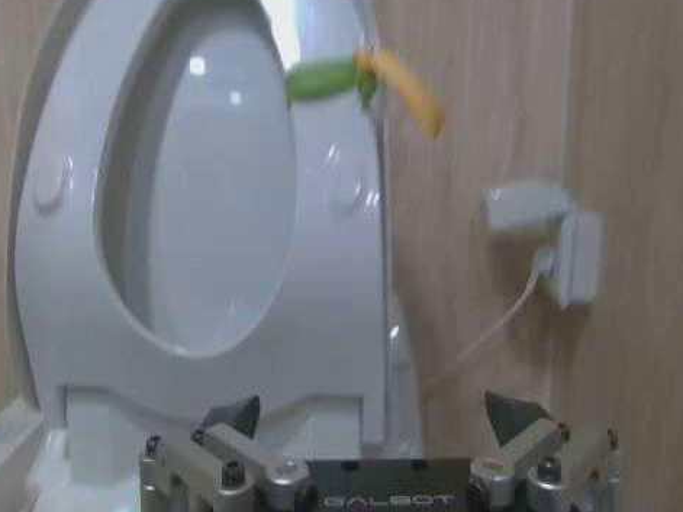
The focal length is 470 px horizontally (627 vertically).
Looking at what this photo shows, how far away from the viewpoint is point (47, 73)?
47.0 centimetres

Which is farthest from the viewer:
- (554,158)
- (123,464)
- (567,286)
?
(554,158)

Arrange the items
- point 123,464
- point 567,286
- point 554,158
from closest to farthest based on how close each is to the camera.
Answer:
point 123,464
point 567,286
point 554,158

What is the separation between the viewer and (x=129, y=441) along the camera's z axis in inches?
18.05

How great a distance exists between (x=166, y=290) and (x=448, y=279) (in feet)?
1.498

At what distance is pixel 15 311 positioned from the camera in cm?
46.6

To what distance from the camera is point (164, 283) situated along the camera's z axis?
490 millimetres

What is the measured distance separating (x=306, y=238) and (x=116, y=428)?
237 millimetres

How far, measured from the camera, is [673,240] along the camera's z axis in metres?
0.487

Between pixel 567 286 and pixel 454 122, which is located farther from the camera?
pixel 454 122

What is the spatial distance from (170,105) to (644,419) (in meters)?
0.599

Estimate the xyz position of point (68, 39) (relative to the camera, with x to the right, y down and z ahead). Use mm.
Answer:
(-272, -162, 476)

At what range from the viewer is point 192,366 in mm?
442

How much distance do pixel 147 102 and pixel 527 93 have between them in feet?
1.820

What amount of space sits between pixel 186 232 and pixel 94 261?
87 millimetres

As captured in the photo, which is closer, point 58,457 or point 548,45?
point 58,457

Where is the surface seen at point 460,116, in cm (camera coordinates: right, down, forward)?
(19.1, -16.8, 74.3)

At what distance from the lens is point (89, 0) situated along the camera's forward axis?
1.567 ft

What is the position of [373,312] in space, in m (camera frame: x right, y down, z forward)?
(0.029, 0.037, 0.409)

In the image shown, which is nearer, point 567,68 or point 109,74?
point 109,74

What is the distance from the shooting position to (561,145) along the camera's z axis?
2.408 ft

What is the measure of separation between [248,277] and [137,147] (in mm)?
151

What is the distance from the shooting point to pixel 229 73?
1.589 ft
